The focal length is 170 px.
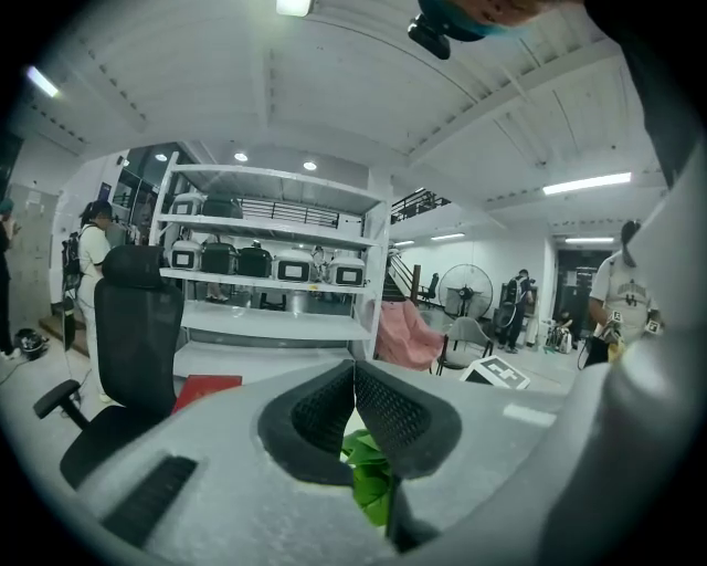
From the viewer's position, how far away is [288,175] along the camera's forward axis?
1.112m

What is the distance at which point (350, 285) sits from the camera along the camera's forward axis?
1410 mm

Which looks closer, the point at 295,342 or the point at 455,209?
the point at 295,342

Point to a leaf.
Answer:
(370, 474)

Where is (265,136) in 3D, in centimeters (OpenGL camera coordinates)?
(-104.2, 169.8, -147.9)

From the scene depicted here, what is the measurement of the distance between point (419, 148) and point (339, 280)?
2048mm

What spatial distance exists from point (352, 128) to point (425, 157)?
1000 mm

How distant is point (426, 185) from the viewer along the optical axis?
7.360ft

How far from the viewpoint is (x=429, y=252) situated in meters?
5.735

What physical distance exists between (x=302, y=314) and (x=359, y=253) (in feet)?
3.180

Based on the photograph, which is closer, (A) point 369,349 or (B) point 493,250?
(A) point 369,349

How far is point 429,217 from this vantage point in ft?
14.991

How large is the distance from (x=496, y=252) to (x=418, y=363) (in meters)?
4.056

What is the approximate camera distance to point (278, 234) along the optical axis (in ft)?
4.707

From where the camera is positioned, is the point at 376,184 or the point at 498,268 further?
the point at 498,268

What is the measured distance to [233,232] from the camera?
1.436 meters

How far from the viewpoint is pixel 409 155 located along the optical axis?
6.519 ft

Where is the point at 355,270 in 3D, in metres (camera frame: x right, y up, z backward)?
(0.016, 0.075, -1.414)
